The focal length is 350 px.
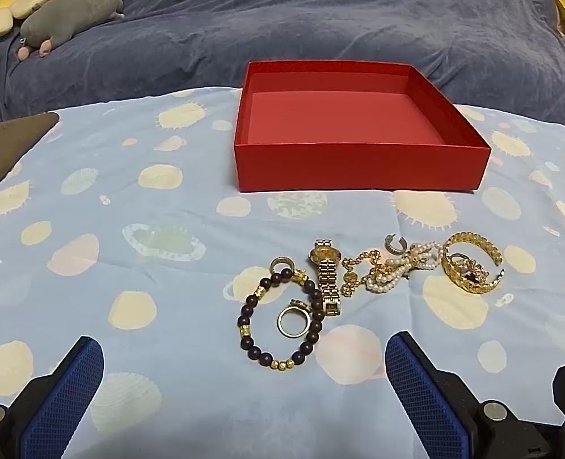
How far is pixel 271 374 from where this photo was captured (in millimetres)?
193

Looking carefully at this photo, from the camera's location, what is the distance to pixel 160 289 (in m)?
0.235

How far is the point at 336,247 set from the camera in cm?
26.7

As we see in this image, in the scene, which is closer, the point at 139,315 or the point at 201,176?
the point at 139,315

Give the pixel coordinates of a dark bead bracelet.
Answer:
(248, 315)

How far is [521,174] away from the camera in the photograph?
1.151ft

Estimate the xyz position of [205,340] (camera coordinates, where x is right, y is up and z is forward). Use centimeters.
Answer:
(-4.7, -6.9, 20.8)

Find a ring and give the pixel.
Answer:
(291,321)

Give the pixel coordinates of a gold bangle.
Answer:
[472,264]

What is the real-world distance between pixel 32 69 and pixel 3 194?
85.1 cm

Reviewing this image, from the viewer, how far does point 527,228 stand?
28.6cm

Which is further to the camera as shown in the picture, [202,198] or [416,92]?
[416,92]

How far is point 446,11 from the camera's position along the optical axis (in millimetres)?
981

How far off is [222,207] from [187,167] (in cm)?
7.8

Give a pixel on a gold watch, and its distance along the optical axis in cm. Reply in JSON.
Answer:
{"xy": [327, 278], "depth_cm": 23.9}

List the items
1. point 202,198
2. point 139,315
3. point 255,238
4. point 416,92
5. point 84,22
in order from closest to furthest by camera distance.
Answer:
point 139,315 < point 255,238 < point 202,198 < point 416,92 < point 84,22

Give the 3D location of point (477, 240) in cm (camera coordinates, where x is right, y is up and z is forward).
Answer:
(16.9, -0.8, 27.1)

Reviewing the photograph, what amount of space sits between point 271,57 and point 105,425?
87.8 centimetres

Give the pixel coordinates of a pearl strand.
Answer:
(395, 270)

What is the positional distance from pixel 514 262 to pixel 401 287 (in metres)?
0.117

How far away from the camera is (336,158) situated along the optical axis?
0.960ft

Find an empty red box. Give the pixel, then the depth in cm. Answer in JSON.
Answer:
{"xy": [358, 179], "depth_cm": 30.8}

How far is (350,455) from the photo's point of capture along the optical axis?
0.157 metres
